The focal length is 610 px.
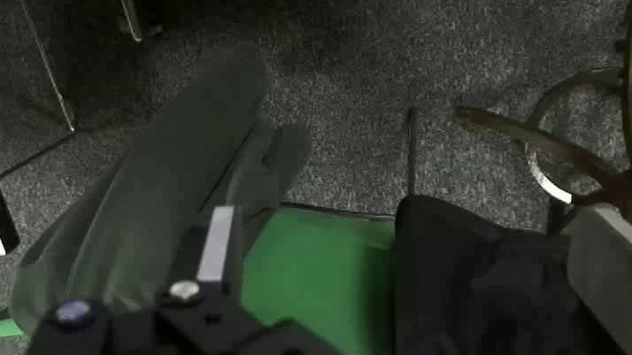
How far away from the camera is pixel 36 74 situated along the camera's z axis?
53.21 inches

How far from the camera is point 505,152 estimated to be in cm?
125.3

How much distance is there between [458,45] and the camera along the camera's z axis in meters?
1.17

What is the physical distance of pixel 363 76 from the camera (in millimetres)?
1227

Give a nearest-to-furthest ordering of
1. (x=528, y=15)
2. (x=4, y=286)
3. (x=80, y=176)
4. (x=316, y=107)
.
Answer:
1. (x=528, y=15)
2. (x=316, y=107)
3. (x=80, y=176)
4. (x=4, y=286)

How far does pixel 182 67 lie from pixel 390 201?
1.765 ft

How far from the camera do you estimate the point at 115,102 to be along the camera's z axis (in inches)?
53.08

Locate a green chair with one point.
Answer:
(312, 264)

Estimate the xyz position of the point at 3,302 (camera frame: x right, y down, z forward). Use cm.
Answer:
(-88.5, 35.2, 168.6)

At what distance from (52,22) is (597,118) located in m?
1.14

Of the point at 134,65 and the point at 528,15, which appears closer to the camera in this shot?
the point at 528,15

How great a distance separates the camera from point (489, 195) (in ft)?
4.26

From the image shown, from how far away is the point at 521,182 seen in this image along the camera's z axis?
4.183 feet

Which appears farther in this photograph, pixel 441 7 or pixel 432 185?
pixel 432 185

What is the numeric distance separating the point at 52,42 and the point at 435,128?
855 mm

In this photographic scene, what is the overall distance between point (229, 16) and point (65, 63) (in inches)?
16.06

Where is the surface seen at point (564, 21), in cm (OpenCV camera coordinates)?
(45.3, -28.6, 112.1)

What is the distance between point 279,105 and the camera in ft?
4.22
